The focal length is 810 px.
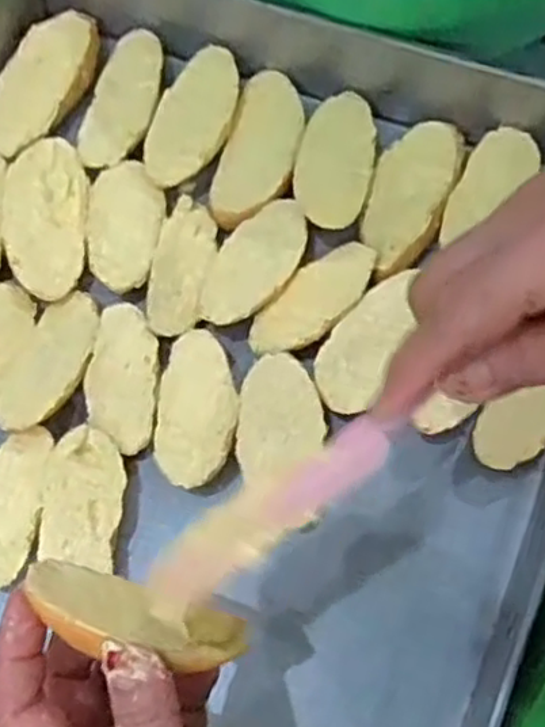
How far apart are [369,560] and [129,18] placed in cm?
33.0

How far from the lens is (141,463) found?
1.357 feet

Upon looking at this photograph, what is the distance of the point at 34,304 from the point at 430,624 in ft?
0.86

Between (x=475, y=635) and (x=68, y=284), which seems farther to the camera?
(x=68, y=284)

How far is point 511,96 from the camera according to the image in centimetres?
44.2

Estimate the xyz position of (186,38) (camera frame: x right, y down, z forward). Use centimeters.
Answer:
(-4.9, -17.6, 49.1)

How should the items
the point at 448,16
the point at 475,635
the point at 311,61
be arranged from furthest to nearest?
the point at 311,61
the point at 448,16
the point at 475,635

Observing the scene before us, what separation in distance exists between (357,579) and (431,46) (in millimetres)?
268

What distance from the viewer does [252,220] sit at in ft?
1.46

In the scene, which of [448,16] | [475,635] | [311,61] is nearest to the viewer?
[475,635]

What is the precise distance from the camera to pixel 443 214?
44.4 cm

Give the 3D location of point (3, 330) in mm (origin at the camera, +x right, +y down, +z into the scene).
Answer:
(-141, -15, 431)

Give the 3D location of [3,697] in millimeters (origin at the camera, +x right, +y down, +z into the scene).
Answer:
(-88, 109, 248)

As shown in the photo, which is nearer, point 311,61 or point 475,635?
point 475,635

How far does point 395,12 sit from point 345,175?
7.5cm

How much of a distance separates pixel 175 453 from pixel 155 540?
46mm

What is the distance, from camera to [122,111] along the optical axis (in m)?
0.47

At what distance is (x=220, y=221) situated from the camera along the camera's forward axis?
453 mm

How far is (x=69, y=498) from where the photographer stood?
1.278 ft

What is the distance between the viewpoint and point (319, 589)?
0.39m

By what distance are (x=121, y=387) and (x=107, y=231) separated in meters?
0.09

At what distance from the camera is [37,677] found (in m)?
0.25
